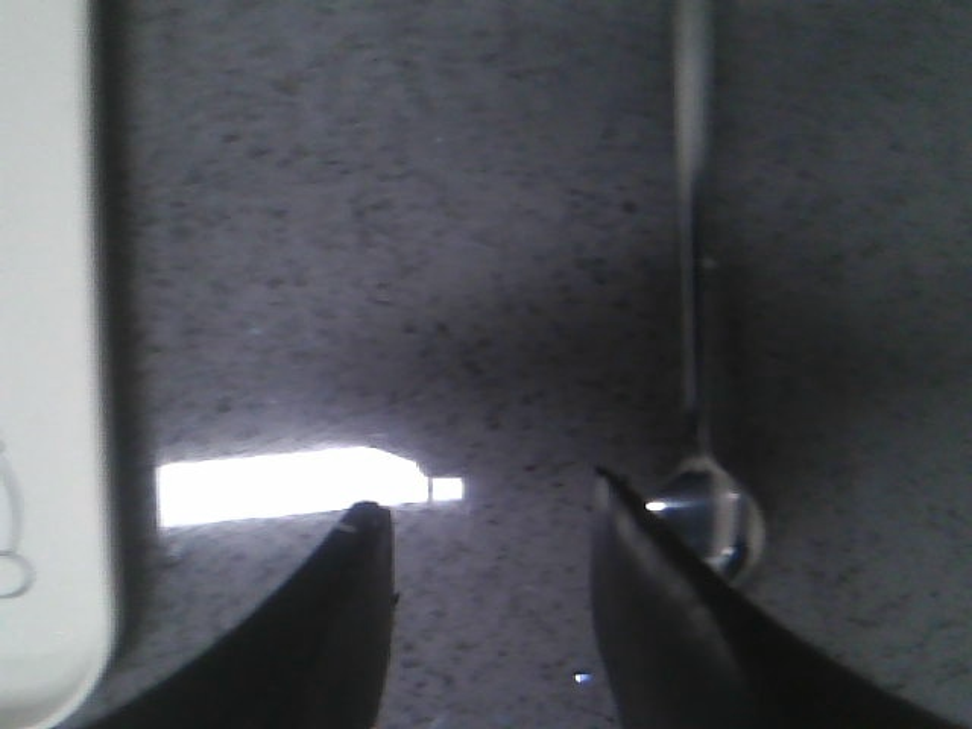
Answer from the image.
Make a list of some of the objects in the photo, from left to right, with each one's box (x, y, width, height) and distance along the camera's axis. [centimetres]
white plastic tray: [0, 0, 115, 729], 21.0 cm
metal spoon: [645, 0, 119, 582], 20.6 cm

